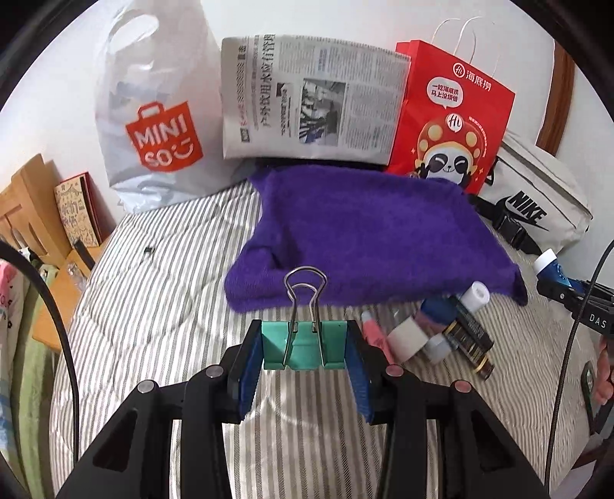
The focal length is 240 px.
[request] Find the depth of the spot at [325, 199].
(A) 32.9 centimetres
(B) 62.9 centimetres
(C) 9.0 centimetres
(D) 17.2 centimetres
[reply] (A) 32.9 centimetres
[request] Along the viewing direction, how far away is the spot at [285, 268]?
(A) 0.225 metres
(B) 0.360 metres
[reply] (A) 0.225 metres
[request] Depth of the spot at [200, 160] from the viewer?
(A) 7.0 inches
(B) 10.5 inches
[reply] (B) 10.5 inches
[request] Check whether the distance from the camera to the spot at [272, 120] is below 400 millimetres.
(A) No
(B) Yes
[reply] (B) Yes
